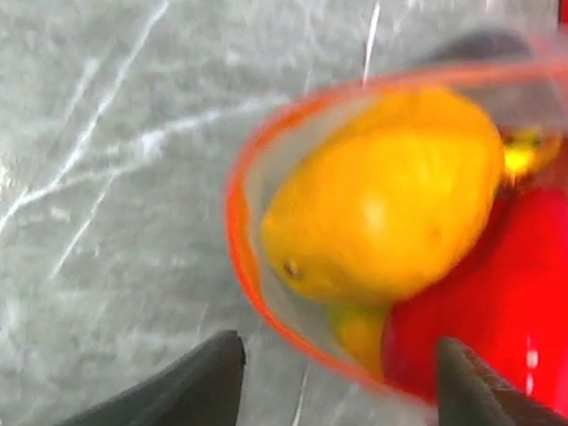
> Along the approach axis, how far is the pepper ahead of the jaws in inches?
0.9 inches.
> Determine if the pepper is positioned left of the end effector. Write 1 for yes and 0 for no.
0
